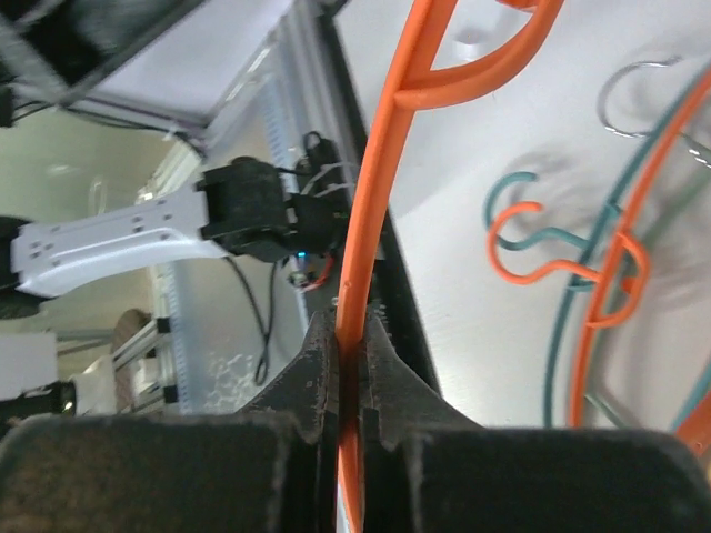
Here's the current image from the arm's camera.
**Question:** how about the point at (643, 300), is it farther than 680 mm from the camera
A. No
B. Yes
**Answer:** A. No

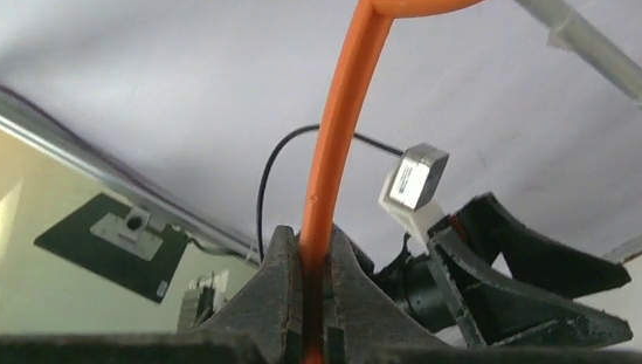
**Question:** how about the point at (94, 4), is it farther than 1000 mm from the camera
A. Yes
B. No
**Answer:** B. No

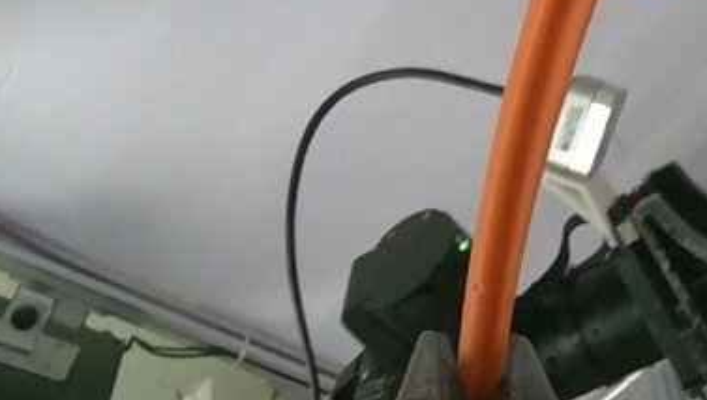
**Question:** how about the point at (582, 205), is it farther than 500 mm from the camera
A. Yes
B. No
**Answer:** B. No

